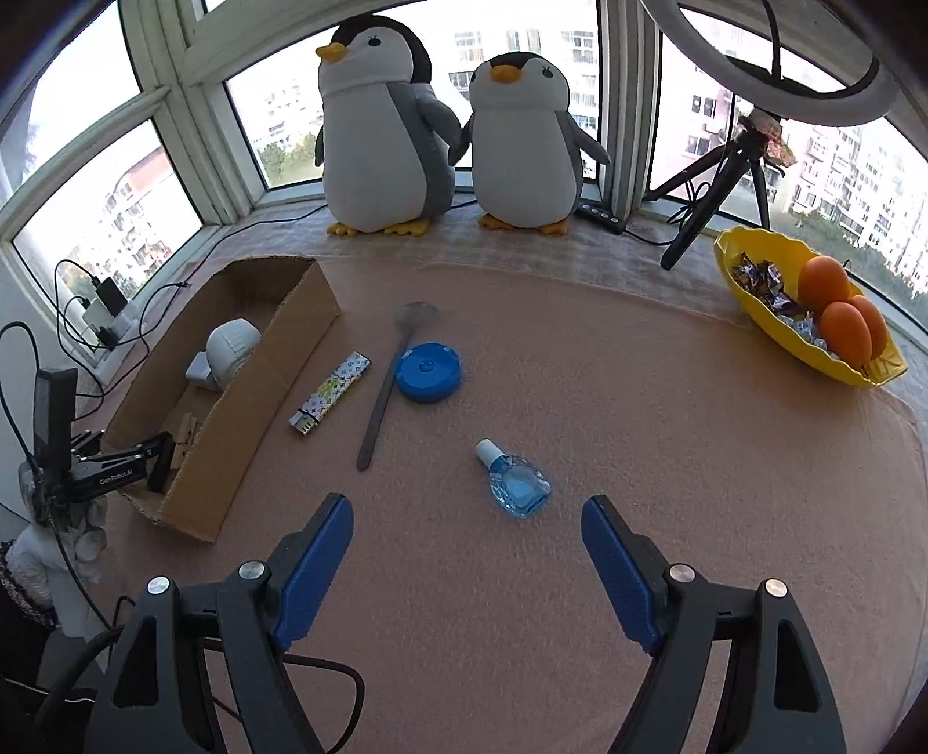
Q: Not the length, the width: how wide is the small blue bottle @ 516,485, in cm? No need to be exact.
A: ~3 centimetres
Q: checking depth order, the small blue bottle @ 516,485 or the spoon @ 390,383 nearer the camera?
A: The small blue bottle
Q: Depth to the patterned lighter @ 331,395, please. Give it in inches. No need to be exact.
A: ~10 inches
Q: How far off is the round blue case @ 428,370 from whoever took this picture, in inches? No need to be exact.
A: ~10 inches
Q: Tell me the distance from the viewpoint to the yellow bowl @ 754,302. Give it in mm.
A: ~223 millimetres
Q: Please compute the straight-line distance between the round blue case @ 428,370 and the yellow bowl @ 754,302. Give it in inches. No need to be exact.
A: ~11 inches
